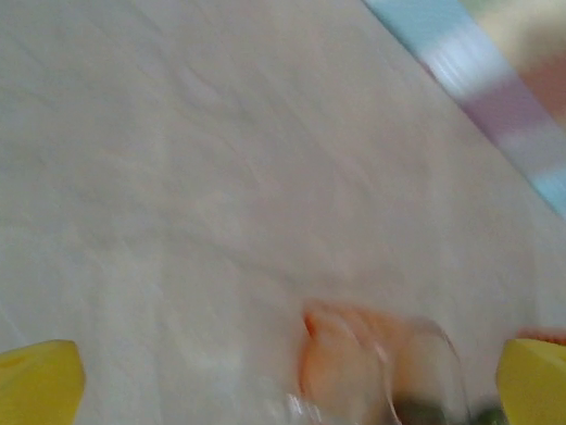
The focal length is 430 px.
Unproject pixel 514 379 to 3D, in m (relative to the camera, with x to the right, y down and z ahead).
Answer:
(0.048, 0.035, 0.088)

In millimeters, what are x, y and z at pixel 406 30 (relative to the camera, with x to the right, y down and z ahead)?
(148, -217, 501)

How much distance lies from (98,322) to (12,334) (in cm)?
4.4

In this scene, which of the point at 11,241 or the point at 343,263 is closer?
the point at 11,241

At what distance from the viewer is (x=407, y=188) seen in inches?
17.92

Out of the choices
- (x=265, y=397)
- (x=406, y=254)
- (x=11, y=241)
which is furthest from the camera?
(x=406, y=254)

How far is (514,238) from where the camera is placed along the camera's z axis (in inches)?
21.99

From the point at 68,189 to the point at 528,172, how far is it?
0.594 meters

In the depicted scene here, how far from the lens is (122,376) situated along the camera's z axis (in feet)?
0.850

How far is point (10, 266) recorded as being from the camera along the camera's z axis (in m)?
0.240

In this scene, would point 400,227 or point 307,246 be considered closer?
point 307,246

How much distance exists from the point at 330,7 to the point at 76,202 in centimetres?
33.7

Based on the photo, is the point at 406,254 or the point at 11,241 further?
the point at 406,254

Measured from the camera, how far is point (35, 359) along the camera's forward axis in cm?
8.0

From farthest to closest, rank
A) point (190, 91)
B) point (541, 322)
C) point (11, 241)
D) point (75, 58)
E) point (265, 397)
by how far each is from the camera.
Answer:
point (541, 322) > point (190, 91) > point (265, 397) > point (75, 58) > point (11, 241)

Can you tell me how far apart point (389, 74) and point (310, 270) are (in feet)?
0.858

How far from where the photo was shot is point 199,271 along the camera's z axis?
11.91 inches

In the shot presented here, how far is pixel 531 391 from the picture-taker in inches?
3.25

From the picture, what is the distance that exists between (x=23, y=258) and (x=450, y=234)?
1.353 ft

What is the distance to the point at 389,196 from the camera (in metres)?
0.436

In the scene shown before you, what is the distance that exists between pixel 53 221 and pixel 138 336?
0.288ft

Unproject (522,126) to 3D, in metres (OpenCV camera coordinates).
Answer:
(0.312, -0.112, 0.548)

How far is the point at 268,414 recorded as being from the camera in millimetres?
308
